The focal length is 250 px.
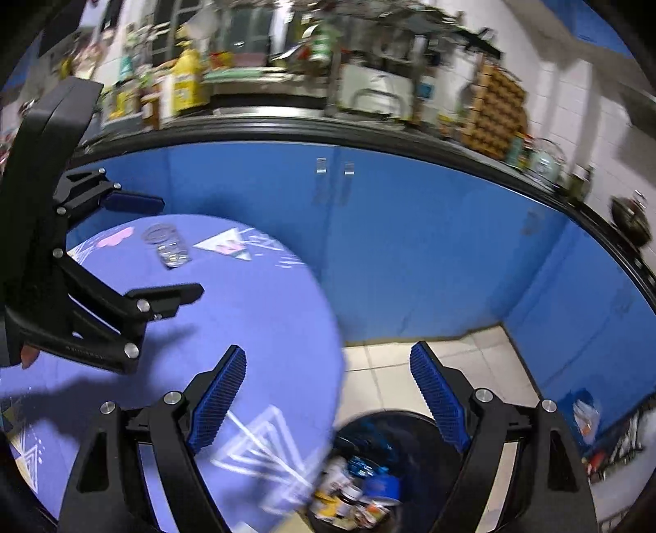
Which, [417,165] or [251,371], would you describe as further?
[417,165]

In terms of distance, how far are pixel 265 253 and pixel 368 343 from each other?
738mm

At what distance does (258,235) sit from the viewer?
1.437 feet

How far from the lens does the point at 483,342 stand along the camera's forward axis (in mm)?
1094

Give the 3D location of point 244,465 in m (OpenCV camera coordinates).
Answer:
(-0.073, 0.164, 0.166)

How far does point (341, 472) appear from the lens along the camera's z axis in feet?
1.220

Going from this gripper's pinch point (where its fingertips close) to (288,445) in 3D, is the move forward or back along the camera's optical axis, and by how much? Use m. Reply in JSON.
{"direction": "forward", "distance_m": 0.061}

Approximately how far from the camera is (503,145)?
87.8 centimetres

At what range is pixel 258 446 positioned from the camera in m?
0.184

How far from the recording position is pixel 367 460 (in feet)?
1.359

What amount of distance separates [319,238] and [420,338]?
28.09 inches

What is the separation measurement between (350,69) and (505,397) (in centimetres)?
152.9

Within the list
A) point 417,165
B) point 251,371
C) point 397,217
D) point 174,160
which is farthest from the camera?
point 397,217

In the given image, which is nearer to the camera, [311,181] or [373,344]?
[311,181]

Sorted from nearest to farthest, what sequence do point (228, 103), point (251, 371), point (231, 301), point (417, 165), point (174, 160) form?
point (251, 371)
point (231, 301)
point (174, 160)
point (417, 165)
point (228, 103)

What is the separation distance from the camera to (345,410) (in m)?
0.786

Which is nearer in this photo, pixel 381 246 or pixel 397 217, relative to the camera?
pixel 397 217

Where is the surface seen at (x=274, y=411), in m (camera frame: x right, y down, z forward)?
(-0.051, 0.129, 0.215)

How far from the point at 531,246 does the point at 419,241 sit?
1.878 feet

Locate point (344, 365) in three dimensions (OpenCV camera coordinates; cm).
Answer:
(1.9, 9.9, 27.3)

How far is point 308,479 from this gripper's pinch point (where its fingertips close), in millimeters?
145

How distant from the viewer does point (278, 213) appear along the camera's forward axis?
559 millimetres

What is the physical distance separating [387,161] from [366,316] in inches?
21.40

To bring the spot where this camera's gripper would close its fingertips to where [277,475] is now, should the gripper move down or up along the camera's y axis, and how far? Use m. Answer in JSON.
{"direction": "down", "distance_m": 0.134}

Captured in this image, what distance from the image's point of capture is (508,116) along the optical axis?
0.755 m

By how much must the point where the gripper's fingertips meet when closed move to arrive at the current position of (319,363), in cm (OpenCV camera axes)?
(-1.0, 5.7, 13.6)

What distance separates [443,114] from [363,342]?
1.062m
